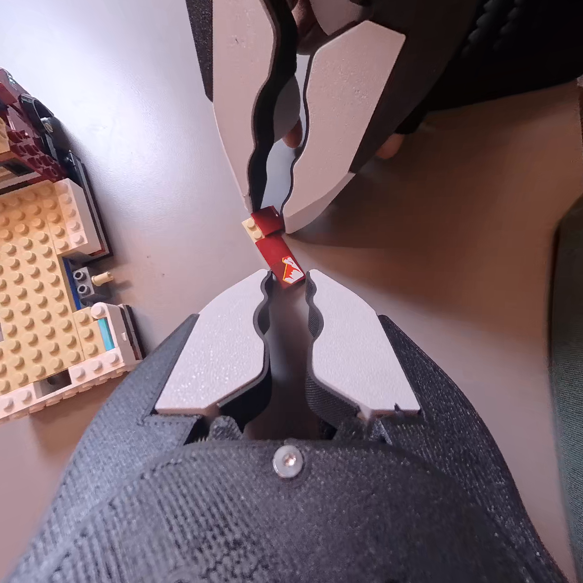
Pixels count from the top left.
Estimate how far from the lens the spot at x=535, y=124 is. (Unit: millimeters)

The camera is 173 mm from the spot at x=535, y=124.

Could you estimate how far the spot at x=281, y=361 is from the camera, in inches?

5.5 in from the camera.

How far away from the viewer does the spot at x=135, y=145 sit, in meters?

Roughly 0.161 m from the viewpoint.

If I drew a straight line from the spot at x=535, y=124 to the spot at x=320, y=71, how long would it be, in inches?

Estimated: 7.3 in.

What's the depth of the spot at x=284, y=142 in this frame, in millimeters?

Estimated at 163 mm.

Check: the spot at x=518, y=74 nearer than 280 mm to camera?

yes

